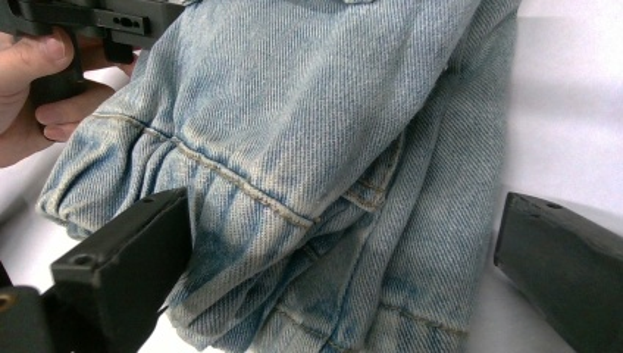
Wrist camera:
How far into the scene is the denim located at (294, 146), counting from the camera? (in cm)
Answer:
9 cm.
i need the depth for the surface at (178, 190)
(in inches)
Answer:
4 in.
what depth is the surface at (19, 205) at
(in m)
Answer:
0.29 m.
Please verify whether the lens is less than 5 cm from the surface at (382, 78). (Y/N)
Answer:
N.
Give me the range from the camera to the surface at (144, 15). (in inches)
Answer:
6 in.
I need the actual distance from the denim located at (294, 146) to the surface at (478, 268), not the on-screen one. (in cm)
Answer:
7 cm.
